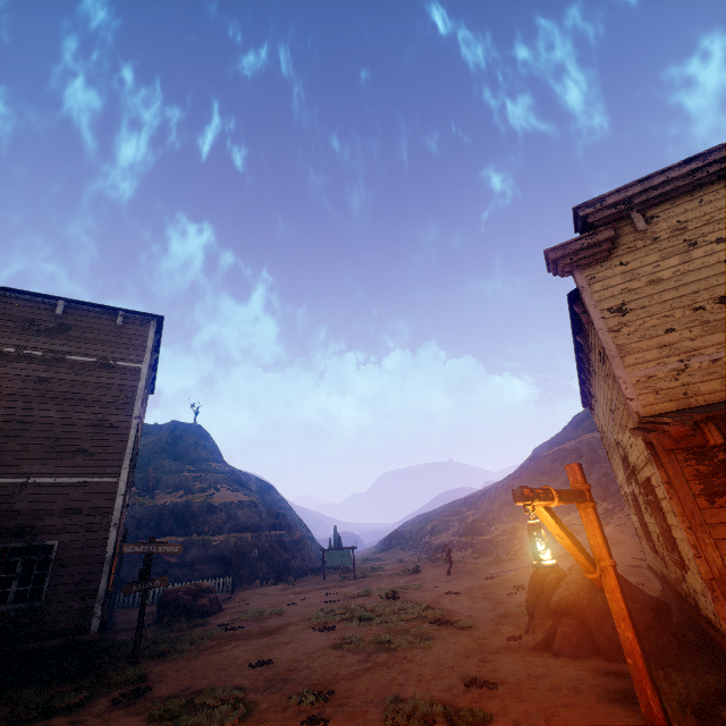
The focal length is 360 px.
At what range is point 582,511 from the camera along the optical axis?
4480 millimetres

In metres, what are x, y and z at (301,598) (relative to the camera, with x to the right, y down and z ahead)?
(-3.35, 12.75, 19.66)

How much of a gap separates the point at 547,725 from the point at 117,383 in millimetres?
14192

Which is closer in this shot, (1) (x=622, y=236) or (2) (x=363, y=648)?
(1) (x=622, y=236)

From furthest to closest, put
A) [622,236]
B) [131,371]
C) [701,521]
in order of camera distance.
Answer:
[131,371] → [622,236] → [701,521]

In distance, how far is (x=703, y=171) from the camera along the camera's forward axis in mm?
7074

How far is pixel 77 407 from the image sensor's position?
1177 cm

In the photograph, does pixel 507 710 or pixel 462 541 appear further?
pixel 462 541

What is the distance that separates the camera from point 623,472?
439 inches

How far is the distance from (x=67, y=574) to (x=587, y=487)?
1301 centimetres

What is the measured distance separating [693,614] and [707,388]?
4202mm

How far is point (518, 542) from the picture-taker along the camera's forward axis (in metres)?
31.5

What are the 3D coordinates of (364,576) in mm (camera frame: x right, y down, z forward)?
(128, 16135, 27391)

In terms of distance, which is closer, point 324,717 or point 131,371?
point 324,717

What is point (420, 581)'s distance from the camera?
22422mm

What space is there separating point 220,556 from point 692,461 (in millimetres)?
29342

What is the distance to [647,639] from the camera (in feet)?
25.1

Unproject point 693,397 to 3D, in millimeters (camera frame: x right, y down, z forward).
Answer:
(5619, 588, 6168)

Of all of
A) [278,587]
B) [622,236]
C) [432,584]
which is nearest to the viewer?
[622,236]

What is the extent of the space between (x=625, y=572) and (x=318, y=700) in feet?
53.8

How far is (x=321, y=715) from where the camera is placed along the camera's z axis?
6469 millimetres

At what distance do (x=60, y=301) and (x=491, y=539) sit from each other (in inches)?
1484

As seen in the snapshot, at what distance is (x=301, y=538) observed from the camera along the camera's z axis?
114ft
